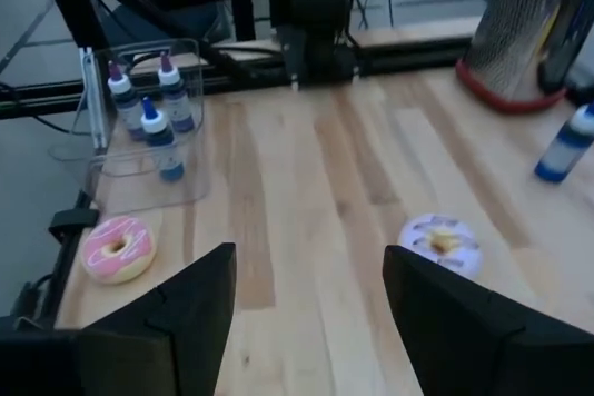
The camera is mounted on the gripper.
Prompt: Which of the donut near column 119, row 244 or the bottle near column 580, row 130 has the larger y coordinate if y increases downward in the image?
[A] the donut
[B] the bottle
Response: [A] the donut

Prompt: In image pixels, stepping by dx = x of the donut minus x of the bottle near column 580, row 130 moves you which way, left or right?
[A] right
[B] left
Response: [B] left

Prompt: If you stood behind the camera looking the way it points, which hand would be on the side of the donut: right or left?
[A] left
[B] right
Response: [A] left

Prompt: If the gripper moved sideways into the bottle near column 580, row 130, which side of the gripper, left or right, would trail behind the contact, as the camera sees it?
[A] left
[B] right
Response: [A] left

